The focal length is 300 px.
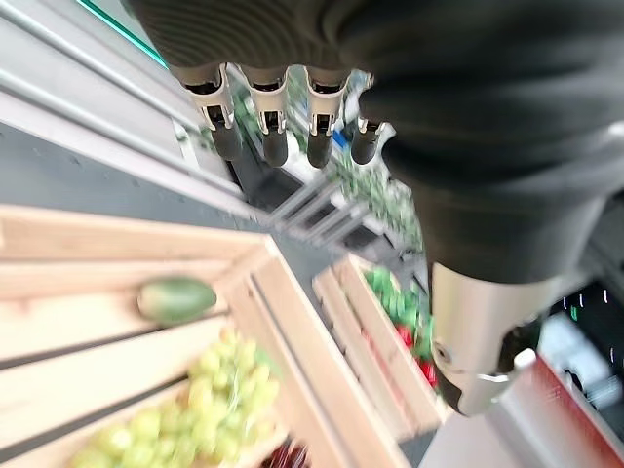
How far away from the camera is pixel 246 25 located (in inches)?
2.61

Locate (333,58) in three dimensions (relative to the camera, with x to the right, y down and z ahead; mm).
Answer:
(4, -45, 72)

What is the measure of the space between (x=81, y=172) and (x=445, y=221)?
51.6 centimetres

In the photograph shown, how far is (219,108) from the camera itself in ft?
0.48

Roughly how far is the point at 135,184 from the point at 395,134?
0.54m

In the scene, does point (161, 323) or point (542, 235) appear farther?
point (161, 323)

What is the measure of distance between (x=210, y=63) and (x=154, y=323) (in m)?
0.33

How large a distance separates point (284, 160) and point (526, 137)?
0.17 metres

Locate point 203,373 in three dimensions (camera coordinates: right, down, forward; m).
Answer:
(-0.126, 0.133, 0.334)

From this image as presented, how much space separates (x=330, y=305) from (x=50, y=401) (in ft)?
1.86

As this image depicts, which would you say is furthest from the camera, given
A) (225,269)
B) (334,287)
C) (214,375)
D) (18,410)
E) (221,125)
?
(334,287)

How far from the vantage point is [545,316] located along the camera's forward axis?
0.250 feet

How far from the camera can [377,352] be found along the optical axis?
2.184 ft

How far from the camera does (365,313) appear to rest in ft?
2.29

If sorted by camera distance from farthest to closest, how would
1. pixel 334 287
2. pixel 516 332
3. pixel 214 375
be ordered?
pixel 334 287, pixel 214 375, pixel 516 332

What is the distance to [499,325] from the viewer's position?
0.08m

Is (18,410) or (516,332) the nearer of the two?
(516,332)

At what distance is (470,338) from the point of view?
8.4 cm

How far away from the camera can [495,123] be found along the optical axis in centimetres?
4.8

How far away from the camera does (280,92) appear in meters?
0.15

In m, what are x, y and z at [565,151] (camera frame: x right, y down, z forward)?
(0.041, -0.016, 0.050)

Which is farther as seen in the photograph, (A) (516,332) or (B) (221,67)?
(B) (221,67)

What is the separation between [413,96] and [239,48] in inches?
1.79
